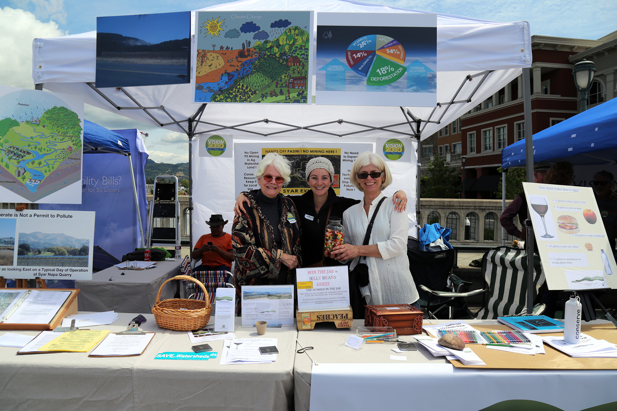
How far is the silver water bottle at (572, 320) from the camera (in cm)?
169.7
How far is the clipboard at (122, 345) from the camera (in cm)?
161.9
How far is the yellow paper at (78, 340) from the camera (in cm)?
167.5
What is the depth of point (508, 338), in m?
1.759
